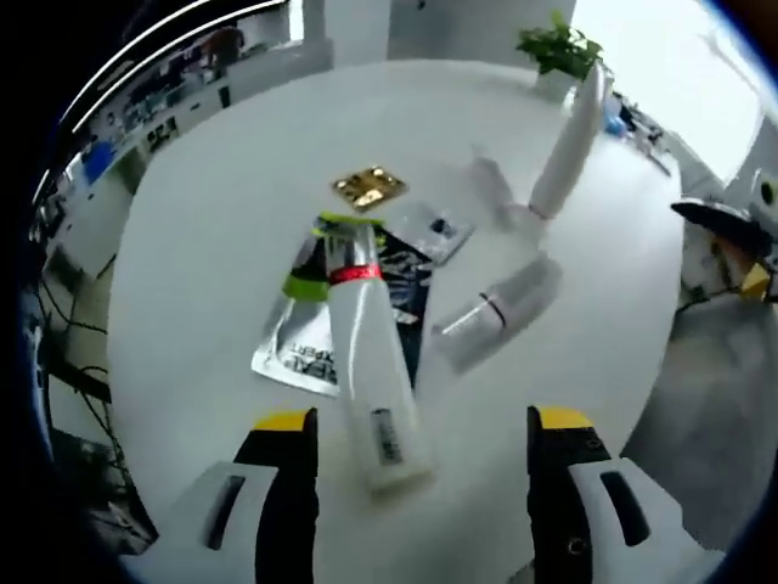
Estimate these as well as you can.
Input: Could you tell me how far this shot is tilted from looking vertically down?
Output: 30°
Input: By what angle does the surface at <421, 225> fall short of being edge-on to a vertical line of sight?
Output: 88°
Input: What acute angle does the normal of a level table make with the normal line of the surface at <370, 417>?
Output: 7°
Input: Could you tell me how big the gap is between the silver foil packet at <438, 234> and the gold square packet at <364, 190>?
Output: 1.8 centimeters
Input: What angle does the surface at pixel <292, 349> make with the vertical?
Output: 88°
